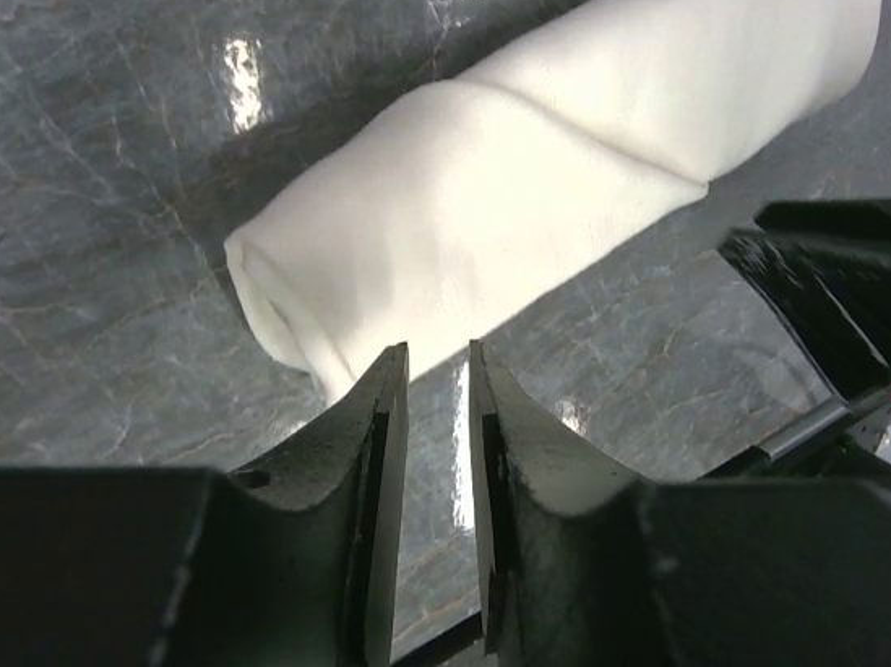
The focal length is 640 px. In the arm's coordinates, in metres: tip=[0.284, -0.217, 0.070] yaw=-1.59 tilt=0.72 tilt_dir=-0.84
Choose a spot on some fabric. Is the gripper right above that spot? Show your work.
Fabric: pixel (502, 179)
Where the gripper would land: (364, 300)
Gap right in the picture ≈ 0.044 m
Gap up in the picture ≈ 0.029 m
Picture right, in the arm's axes = (cos(yaw), sin(yaw)) = (cos(-1.59), sin(-1.59)) = (-0.019, -1.000)
Picture up, in the arm's axes = (-sin(yaw), cos(yaw)) = (1.000, -0.019)
Move = gap right × picture right + gap up × picture up = 0.044 × (-0.019, -1.000) + 0.029 × (1.000, -0.019) = (0.028, -0.045) m
New position = tip + move = (0.284, -0.217) + (0.028, -0.045) = (0.312, -0.262) m
Length of the move = √(0.028² + (-0.045)²) = 0.053 m
Lined up (within 0.02 m)? 0.053 ≥ 0.02, so no
